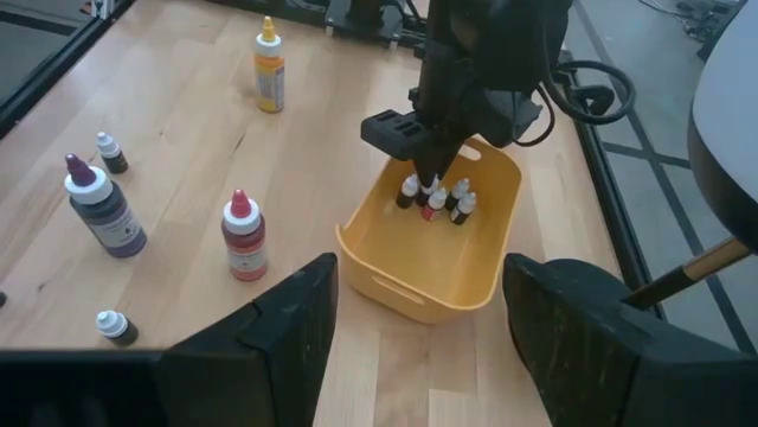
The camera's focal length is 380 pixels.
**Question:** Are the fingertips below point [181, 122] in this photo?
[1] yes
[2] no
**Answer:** [1]

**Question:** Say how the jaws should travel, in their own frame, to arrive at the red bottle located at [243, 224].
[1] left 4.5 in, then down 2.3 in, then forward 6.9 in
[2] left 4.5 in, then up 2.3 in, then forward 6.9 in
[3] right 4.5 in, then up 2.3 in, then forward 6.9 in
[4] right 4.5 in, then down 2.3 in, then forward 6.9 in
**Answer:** [1]

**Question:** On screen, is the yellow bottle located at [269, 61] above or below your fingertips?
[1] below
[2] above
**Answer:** [2]

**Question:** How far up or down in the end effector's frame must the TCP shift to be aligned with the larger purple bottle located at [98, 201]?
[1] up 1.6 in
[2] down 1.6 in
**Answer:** [2]

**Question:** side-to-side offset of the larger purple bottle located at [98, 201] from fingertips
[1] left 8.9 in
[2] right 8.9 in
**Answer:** [1]

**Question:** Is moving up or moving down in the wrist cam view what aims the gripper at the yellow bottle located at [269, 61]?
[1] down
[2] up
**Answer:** [2]

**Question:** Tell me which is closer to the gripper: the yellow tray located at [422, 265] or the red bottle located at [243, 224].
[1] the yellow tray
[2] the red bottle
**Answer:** [2]

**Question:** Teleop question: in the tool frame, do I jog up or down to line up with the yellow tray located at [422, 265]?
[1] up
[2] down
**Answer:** [2]

